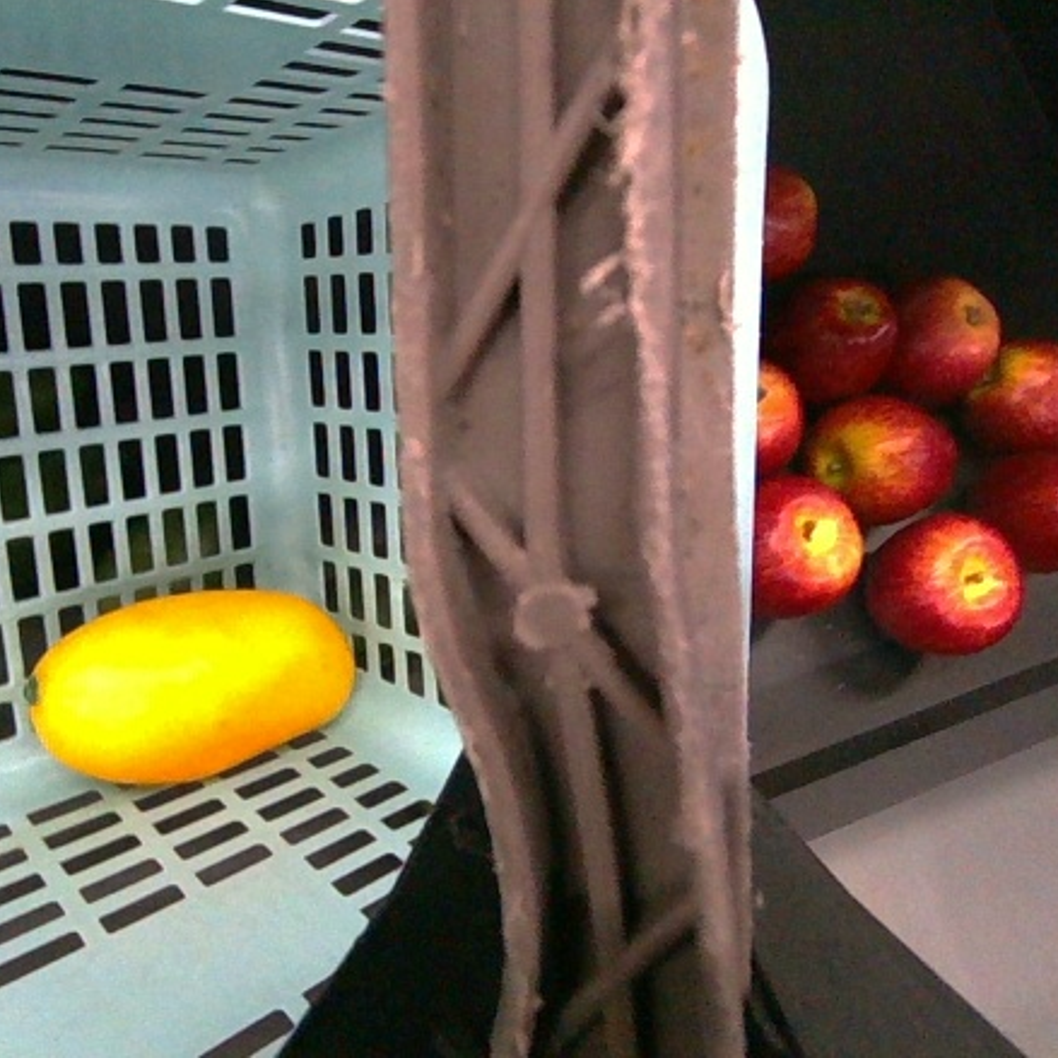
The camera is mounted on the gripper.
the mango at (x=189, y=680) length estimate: 0.10 metres
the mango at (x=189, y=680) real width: 0.06 metres
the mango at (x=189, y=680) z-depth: 0.30 metres
